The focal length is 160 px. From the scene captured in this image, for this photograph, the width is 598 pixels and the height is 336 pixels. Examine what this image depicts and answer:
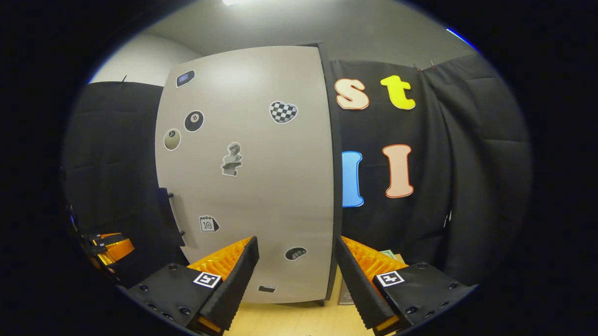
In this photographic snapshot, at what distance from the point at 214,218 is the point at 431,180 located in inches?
38.78

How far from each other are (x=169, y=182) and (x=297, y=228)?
0.35 meters

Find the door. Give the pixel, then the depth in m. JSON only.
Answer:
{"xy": [245, 180], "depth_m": 0.301}

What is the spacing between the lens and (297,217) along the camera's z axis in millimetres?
307

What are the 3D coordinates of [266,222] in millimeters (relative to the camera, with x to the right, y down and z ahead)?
(-68, 130, 309)

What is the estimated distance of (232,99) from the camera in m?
0.28

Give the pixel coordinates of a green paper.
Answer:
[389, 253]

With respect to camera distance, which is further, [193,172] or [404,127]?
[404,127]

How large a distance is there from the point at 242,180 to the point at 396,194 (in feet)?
2.51

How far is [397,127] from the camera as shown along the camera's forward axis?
2.398 feet

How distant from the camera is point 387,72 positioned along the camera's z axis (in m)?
0.73

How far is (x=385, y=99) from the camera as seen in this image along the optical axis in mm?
742

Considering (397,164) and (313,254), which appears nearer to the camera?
(313,254)

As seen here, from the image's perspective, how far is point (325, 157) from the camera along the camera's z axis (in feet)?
0.96

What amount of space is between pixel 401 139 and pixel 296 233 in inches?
30.63

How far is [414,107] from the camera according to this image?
71.8cm

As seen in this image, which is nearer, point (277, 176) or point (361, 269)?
point (361, 269)

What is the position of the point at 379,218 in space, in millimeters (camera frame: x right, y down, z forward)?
(429, 302, 722)

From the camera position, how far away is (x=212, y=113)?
0.29m
